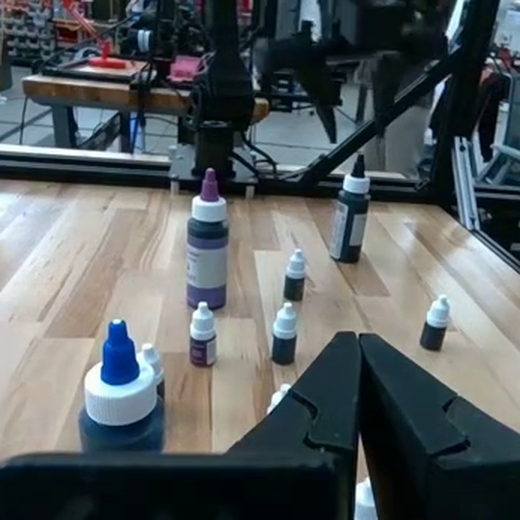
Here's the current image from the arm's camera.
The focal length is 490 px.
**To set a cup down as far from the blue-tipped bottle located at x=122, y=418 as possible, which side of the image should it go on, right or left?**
right

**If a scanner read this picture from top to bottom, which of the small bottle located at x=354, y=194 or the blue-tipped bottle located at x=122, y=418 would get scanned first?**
the small bottle

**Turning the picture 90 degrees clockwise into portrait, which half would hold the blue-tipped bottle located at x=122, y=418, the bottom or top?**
top

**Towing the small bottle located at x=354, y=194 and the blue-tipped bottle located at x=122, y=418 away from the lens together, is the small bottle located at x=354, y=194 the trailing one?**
no

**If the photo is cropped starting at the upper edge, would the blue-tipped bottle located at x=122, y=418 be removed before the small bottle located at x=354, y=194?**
no

